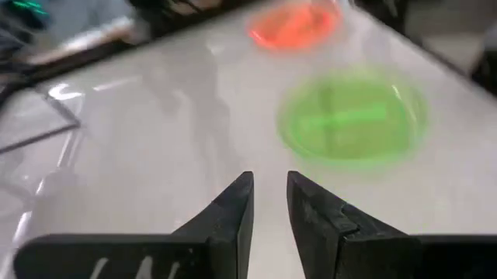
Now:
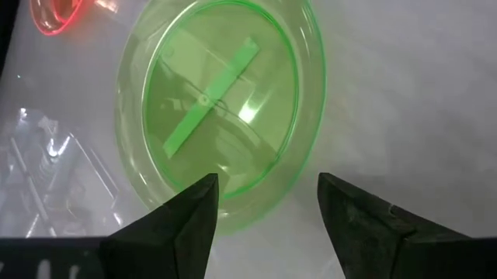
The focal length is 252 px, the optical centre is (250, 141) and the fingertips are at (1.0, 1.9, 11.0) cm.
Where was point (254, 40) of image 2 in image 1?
[386, 109]
